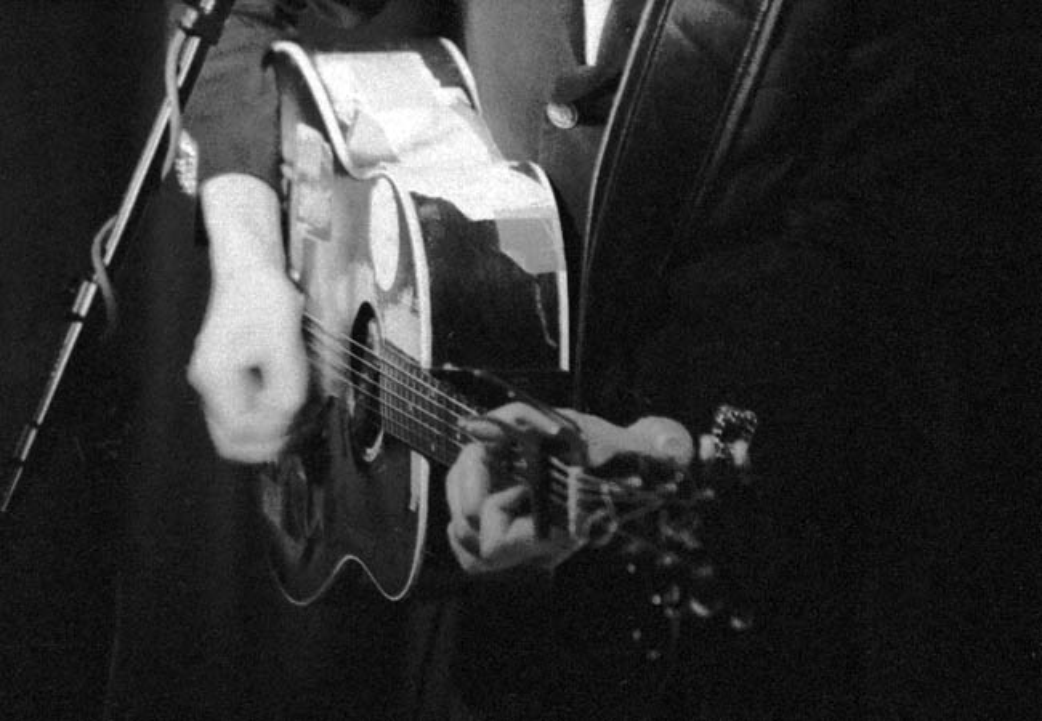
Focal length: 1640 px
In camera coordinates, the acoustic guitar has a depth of 101 centimeters.
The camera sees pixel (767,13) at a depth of 88 centimeters.
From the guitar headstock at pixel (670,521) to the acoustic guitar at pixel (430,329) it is 22 centimeters.
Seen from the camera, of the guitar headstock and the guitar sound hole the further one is the guitar sound hole.
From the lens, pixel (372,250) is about 108 centimeters away.
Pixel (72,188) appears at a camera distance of 128 centimeters.
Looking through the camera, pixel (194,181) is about 123 centimeters away.
